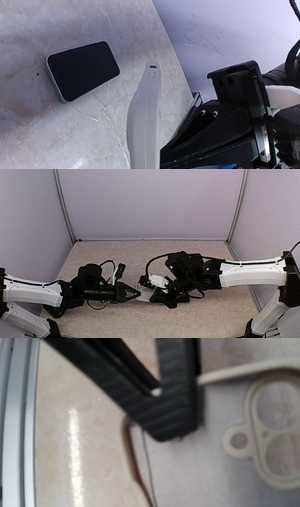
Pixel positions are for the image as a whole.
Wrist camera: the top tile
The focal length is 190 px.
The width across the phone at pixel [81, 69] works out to 7 centimeters.
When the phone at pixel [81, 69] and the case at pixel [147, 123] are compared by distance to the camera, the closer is the case.
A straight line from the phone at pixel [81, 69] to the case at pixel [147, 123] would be 23 centimeters long.
